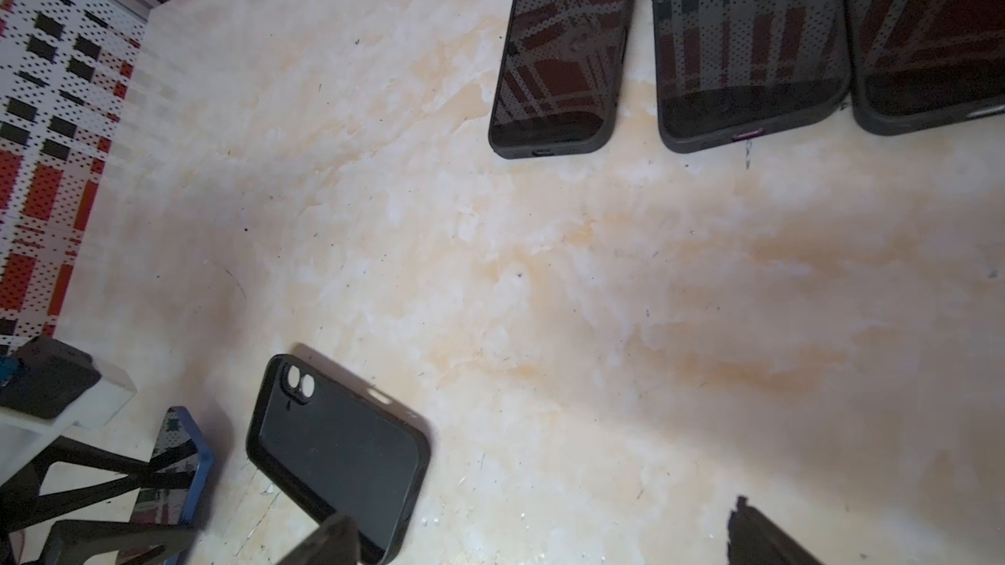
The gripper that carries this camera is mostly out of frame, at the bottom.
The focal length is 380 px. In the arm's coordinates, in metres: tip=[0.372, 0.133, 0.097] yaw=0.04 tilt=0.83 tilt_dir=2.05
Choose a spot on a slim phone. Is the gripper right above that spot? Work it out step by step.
Slim phone: pixel (957, 57)
Where the gripper would land: (618, 494)
Error right in the picture ~ 0.135 m
Error up in the picture ~ 0.147 m
Picture right, in the arm's axes = (cos(yaw), sin(yaw)) = (cos(0.04), sin(0.04)) = (0.999, 0.040)
Picture up, in the arm's axes = (-sin(yaw), cos(yaw)) = (-0.040, 0.999)
Move = error right * picture right + error up * picture up = 0.135 * (0.999, 0.040) + 0.147 * (-0.040, 0.999) = (0.129, 0.152) m
New position = tip + move = (0.372, 0.133) + (0.129, 0.152) = (0.501, 0.285) m
Distance to move = sqrt(0.129**2 + 0.152**2) = 0.199 m
Lined up (within 0.02 m)? 0.199 >= 0.02, so no
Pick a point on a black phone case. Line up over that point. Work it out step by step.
Black phone case: pixel (309, 422)
Where the gripper would land: (618, 494)
Error right in the picture ~ -0.208 m
Error up in the picture ~ 0.031 m
Picture right, in the arm's axes = (cos(yaw), sin(yaw)) = (cos(0.04), sin(0.04)) = (0.999, 0.040)
Picture up, in the arm's axes = (-sin(yaw), cos(yaw)) = (-0.040, 0.999)
Move = error right * picture right + error up * picture up = -0.208 * (0.999, 0.040) + 0.031 * (-0.040, 0.999) = (-0.209, 0.023) m
New position = tip + move = (0.372, 0.133) + (-0.209, 0.023) = (0.163, 0.156) m
Distance to move = sqrt((-0.209)**2 + 0.023**2) = 0.210 m
Lined up before the move (within 0.02 m)? 0.210 >= 0.02, so no
